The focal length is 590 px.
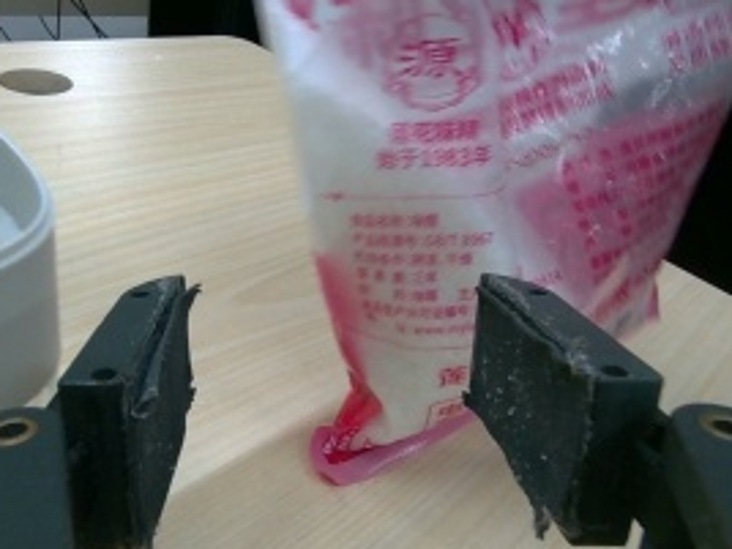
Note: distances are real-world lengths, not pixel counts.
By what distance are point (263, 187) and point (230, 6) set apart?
3.686 feet

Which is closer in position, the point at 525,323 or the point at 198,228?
the point at 525,323

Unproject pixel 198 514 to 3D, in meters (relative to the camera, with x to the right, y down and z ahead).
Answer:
(-0.050, 0.071, 0.170)

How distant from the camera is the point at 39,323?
10.0 cm

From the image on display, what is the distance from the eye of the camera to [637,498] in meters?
0.078

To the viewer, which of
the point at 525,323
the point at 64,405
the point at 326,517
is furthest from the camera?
the point at 326,517

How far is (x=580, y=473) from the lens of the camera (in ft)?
0.259

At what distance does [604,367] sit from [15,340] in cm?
9.1

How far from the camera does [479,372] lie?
11.3cm

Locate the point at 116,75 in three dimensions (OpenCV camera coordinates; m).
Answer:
(-0.191, -0.153, 0.432)

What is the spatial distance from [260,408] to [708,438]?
0.539 ft

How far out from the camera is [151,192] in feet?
1.016

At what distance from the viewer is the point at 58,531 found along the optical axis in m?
0.048

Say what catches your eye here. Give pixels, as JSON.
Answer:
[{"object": "bag", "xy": [498, 124]}]

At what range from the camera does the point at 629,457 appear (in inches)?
3.08

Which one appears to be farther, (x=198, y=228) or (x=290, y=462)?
(x=198, y=228)

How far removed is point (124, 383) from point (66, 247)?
0.215m

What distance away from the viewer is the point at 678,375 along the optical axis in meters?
0.312
